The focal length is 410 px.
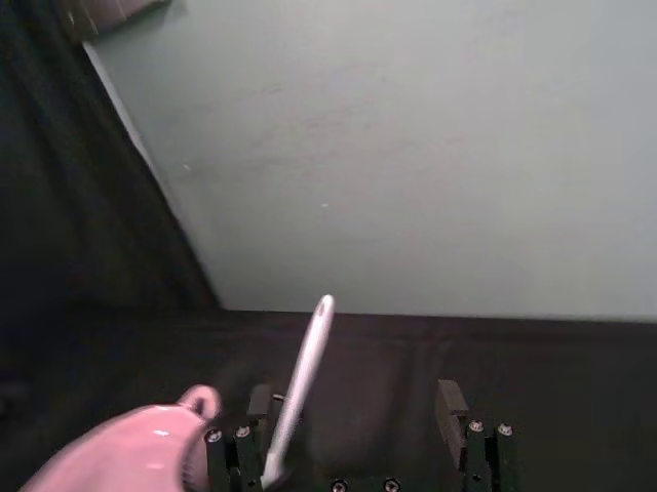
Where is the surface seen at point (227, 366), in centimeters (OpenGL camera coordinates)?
(-12.9, -15.4, -51.9)

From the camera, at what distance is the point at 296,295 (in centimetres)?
102.4

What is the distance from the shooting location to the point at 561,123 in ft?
2.004

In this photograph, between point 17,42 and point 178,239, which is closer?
point 17,42

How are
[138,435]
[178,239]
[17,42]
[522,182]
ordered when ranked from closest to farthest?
[138,435], [522,182], [17,42], [178,239]

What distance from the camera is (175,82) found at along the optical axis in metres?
0.831

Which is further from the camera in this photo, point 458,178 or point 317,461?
point 458,178

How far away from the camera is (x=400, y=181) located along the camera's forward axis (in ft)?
2.484

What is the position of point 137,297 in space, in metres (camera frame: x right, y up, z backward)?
(-0.492, -0.132, -1.037)

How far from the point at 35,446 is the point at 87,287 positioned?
0.534m

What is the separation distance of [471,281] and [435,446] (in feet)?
1.717

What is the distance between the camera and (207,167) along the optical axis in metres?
0.918

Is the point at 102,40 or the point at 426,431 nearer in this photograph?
the point at 426,431

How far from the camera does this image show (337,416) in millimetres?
398

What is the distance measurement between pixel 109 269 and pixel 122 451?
0.700 m

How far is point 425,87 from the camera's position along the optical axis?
657 millimetres

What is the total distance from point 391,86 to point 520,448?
0.561 m

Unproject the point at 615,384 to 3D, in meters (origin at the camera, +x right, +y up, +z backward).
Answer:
(0.243, -0.117, -0.339)

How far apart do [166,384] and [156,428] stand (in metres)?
0.148

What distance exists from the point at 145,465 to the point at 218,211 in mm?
676

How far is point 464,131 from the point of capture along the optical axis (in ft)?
2.194

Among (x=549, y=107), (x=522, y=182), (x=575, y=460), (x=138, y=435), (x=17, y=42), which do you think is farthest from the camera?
(x=17, y=42)

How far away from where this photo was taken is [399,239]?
0.822 metres
